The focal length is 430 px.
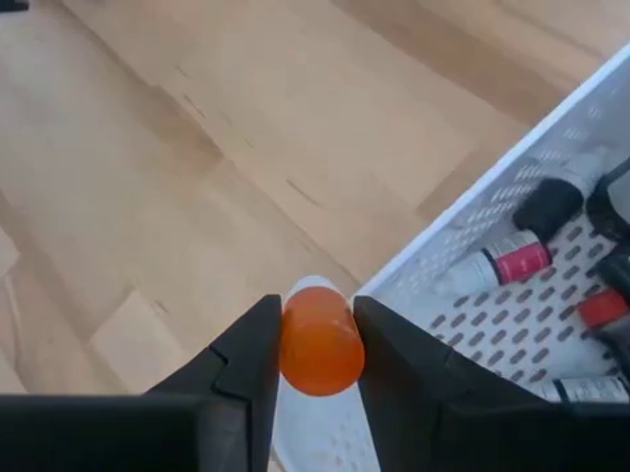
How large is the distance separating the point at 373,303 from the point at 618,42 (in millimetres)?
215

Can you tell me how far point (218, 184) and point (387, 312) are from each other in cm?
18.0

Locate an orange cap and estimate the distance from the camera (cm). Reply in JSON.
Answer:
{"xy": [319, 344], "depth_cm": 8.5}

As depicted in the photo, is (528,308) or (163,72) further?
(163,72)

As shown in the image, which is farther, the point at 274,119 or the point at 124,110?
the point at 124,110

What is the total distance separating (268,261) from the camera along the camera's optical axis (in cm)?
23.4

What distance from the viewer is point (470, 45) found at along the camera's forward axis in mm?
238

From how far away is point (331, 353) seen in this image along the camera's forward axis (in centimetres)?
8.6

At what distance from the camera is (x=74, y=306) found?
25.4cm

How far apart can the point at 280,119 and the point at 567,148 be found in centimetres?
14.7

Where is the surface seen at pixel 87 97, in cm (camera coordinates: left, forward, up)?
(16.0, 28.7, 9.7)

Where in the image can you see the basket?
[484,209]

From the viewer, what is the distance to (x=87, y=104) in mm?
286

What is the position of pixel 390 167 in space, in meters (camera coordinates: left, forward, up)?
(-0.040, 0.232, 0.037)

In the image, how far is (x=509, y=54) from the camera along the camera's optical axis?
0.761ft

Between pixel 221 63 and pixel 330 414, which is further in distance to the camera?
pixel 221 63

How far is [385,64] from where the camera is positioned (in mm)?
246

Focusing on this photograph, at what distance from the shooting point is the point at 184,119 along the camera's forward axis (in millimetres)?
266

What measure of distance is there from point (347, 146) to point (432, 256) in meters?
0.10
